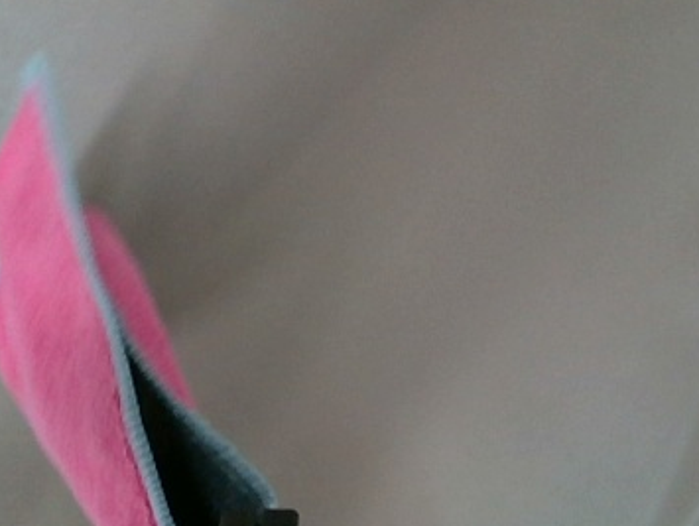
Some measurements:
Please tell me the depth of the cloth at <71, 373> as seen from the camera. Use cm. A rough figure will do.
25
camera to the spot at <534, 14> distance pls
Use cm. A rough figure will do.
59
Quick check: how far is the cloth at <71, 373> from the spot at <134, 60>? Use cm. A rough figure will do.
30
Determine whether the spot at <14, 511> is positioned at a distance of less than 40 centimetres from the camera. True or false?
False.
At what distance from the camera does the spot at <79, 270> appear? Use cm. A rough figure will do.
28
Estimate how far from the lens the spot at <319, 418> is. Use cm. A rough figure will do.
58
